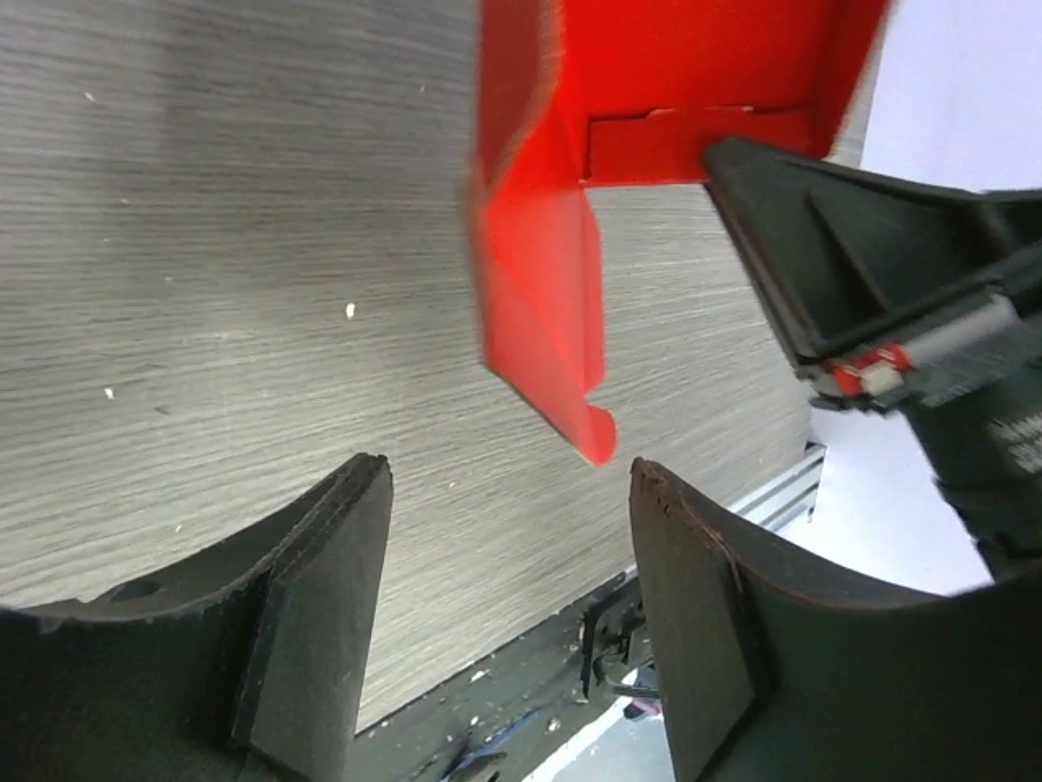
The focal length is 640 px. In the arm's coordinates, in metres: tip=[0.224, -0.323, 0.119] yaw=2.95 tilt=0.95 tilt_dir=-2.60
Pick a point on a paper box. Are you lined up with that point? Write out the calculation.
Paper box: pixel (546, 294)
Spot straight below the gripper: (282, 383)
Gap right in the picture ≈ 0.016 m
Gap up in the picture ≈ 0.040 m
Picture right, in the arm's axes = (cos(yaw), sin(yaw)) = (cos(2.95), sin(2.95)) = (-0.982, 0.190)
Picture up, in the arm's axes = (-sin(yaw), cos(yaw)) = (-0.190, -0.982)
Move = gap right × picture right + gap up × picture up = 0.016 × (-0.982, 0.190) + 0.040 × (-0.190, -0.982) = (-0.023, -0.036) m
New position = tip + move = (0.224, -0.323) + (-0.023, -0.036) = (0.201, -0.359) m
Distance to move = √((-0.023)² + (-0.036)²) = 0.043 m
Lined up (within 0.02 m)? 0.043 ≥ 0.02, so no
